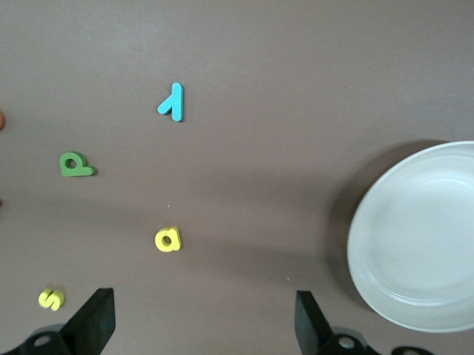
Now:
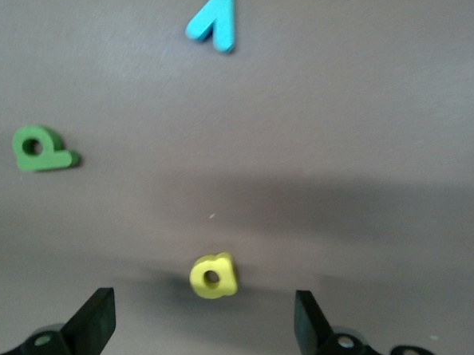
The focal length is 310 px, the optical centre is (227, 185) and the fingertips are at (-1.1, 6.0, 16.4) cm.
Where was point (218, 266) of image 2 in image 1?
[170, 234]
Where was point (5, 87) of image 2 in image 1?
[56, 129]
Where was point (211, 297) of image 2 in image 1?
[165, 250]
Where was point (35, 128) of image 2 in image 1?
[72, 153]
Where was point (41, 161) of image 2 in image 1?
[75, 171]
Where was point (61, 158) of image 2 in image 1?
[86, 170]
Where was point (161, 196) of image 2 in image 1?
[141, 194]
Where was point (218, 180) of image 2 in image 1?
[172, 187]
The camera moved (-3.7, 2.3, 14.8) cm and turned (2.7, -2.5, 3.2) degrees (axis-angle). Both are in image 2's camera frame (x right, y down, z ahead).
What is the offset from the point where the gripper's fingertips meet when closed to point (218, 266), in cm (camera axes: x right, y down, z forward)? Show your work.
In image 1: (170, 234)
Lens distortion: small
With the camera's turn undone = (170, 234) rotated by (-2.7, 2.5, -3.2) degrees = (187, 251)
Disparity in x = 187 − 218 = -31 px
Pixels from centre = 187 − 227 = -40 px
Depth = (focal length × move right − pixels from centre × move ahead) / disparity = (310 × (-3.7) − (-40) × 14.8) / (-31) = (-1147 − (-592)) / (-31) = -555 / (-31) = 17.9 cm
Right of the camera = (x − centre x) × depth / focal length = (218 − 227) × 17.9 / 310 = -0.5 cm
Down from the camera = (y − centre y) × depth / focal length = (266 − 185) × 17.9 / 310 = 4.7 cm
From the fingertips = (right, down, depth) − fingertips = (-0.5, 4.7, 17.9) − (-1.1, 6.0, 16.4) = (0.6, -1.3, 1.5) cm
Between the fingers? no
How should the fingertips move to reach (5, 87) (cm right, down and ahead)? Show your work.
In image 1: (56, 129)
Lens distortion: small
With the camera's turn undone = (56, 129) rotated by (-2.7, 2.5, -3.2) degrees = (72, 154)
Disparity in x = 72 − 5 = 67 px
Pixels from centre = 72 − 227 = -155 px
Depth = (focal length × move right − pixels from centre × move ahead) / disparity = (310 × (-3.7) − (-155) × 14.8) / 67 = (-1147 − (-2294)) / 67 = 1147 / 67 = 17.1 cm
Right of the camera ≈ -12.5 cm
Down from the camera ≈ -5.5 cm
From the fingertips = (right, down, depth) − fingertips = (-12.5, -5.5, 17.1) − (-1.1, 6.0, 16.4) = (-11.4, -11.5, 0.7) cm
Between the fingers? no
